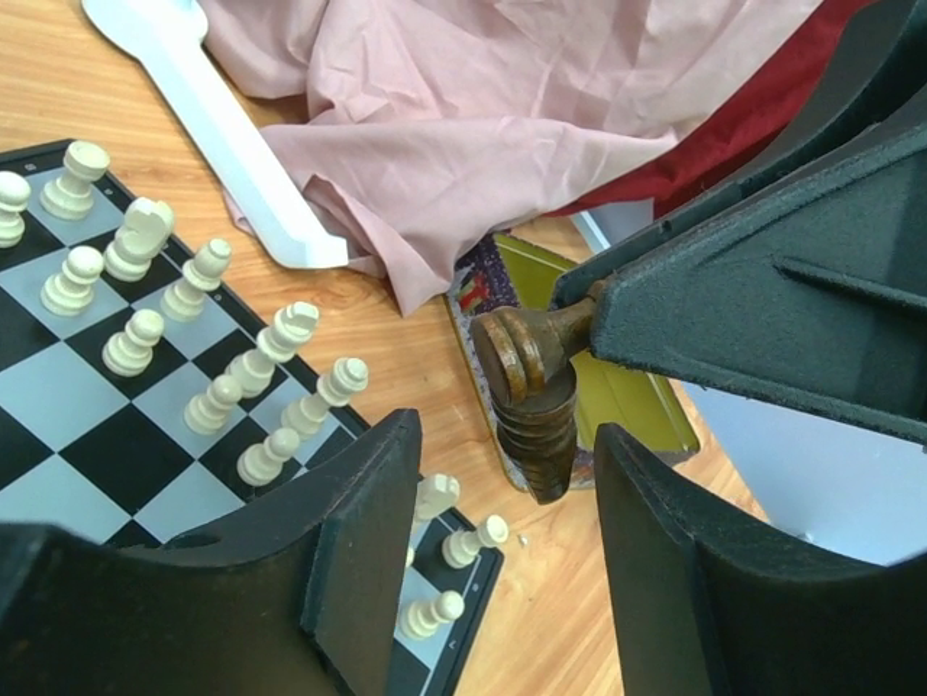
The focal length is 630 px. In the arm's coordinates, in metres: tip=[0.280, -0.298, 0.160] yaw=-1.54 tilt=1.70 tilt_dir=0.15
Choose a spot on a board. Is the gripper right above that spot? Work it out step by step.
Board: at (31, 438)
Spot straight below the gripper: (506, 432)
Gap right in the image ~ -0.089 m
Gap up in the image ~ 0.029 m
Image right, in the arm's axes = (cos(yaw), sin(yaw)) = (cos(-1.54), sin(-1.54)) = (0.031, -1.000)
Image up, in the arm's axes = (-sin(yaw), cos(yaw)) = (1.000, 0.031)
Move = gap right * image right + gap up * image up = -0.089 * (0.031, -1.000) + 0.029 * (1.000, 0.031) = (0.026, 0.090) m
Target = tip + move = (0.280, -0.298) + (0.026, 0.090) = (0.306, -0.208) m
Distance to move = sqrt(0.026**2 + 0.090**2) = 0.094 m
Lined up (within 0.02 m)? 0.094 >= 0.02, so no
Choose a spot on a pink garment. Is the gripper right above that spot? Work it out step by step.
Pink garment: at (572, 68)
Spot straight below the gripper: (506, 432)
Gap right in the image ~ 0.041 m
Gap up in the image ~ 0.372 m
Image right, in the arm's axes = (cos(yaw), sin(yaw)) = (cos(-1.54), sin(-1.54)) = (0.031, -1.000)
Image up, in the arm's axes = (-sin(yaw), cos(yaw)) = (1.000, 0.031)
Move = gap right * image right + gap up * image up = 0.041 * (0.031, -1.000) + 0.372 * (1.000, 0.031) = (0.373, -0.029) m
Target = tip + move = (0.280, -0.298) + (0.373, -0.029) = (0.653, -0.327) m
Distance to move = sqrt(0.373**2 + (-0.029)**2) = 0.374 m
Lined up (within 0.02 m)? 0.374 >= 0.02, so no
